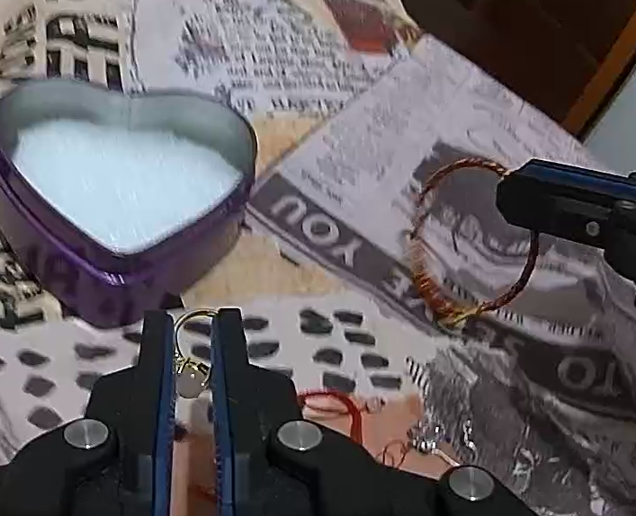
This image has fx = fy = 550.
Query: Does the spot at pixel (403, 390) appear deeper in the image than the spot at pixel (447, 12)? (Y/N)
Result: N
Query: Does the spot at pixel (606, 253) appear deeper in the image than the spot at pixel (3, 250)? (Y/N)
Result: N
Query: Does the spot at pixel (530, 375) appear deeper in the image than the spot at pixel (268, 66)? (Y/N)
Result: N
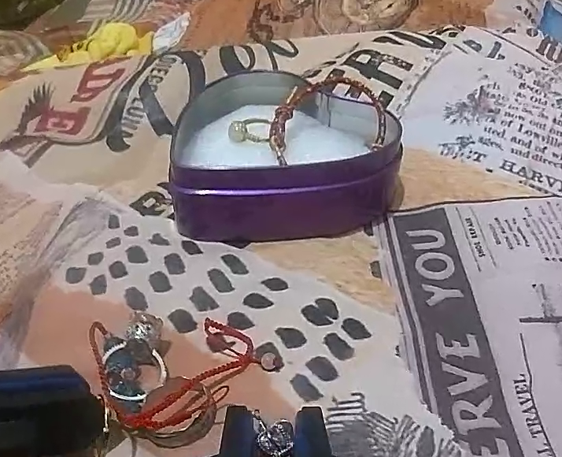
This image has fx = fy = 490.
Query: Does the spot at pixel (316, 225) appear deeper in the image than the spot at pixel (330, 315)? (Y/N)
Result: Y
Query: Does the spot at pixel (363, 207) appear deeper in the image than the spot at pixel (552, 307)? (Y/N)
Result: Y
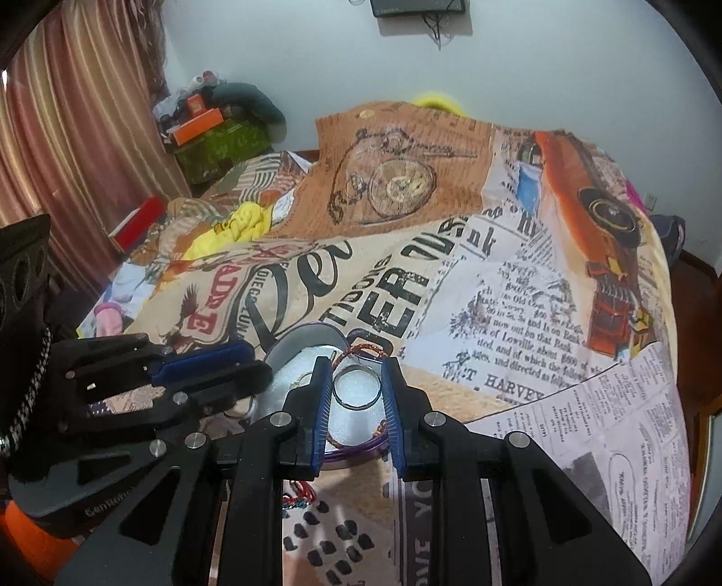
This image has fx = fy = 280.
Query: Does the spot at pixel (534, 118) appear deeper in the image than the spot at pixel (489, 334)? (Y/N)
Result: Y
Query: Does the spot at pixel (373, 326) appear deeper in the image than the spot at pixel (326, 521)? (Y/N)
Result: Y
